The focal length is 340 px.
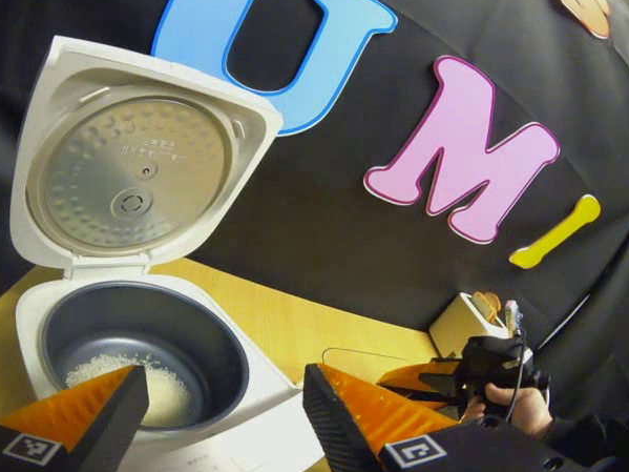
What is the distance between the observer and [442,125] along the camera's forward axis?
1.638 ft

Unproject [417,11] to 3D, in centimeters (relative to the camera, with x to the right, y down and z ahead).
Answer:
(18.2, -36.5, 38.1)

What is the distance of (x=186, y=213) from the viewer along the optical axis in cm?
34.5

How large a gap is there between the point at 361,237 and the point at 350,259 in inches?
2.61

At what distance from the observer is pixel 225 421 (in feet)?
0.77

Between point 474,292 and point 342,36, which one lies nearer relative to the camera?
point 342,36

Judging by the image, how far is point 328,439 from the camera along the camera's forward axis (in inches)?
4.24

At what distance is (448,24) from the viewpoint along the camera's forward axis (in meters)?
0.40

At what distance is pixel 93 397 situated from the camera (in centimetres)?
9.3

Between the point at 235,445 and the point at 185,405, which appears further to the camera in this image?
the point at 185,405

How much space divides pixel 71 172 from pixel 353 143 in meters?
0.41

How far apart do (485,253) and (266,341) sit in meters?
0.52

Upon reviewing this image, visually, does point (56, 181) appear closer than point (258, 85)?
Yes

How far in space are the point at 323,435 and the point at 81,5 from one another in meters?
0.61

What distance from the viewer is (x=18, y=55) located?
310mm

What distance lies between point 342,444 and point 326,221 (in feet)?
1.73

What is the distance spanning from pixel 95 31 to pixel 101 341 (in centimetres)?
49.9

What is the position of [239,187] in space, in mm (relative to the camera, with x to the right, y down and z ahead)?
(-81, -61, 360)

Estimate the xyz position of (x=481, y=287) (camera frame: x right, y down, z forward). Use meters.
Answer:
(0.445, 0.151, 0.799)

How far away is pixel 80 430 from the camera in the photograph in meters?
0.07

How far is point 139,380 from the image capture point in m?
0.12

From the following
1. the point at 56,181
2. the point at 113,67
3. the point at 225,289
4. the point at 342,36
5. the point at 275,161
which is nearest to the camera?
the point at 113,67

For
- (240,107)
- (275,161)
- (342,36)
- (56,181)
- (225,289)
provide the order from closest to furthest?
(56,181) < (240,107) < (342,36) < (275,161) < (225,289)
